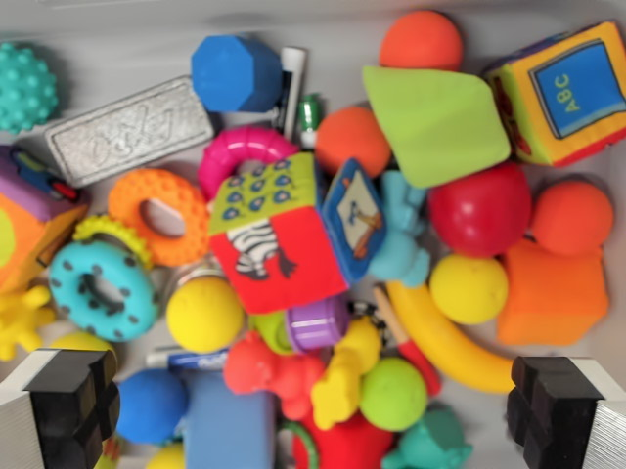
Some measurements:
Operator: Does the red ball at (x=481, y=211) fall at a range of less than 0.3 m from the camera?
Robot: no
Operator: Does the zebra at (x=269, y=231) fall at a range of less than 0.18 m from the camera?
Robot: no
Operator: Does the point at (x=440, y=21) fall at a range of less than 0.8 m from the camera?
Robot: yes
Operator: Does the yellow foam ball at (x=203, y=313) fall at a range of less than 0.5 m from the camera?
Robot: yes
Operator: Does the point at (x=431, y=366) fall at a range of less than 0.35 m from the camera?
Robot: no
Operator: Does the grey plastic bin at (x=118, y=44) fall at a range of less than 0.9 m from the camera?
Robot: yes
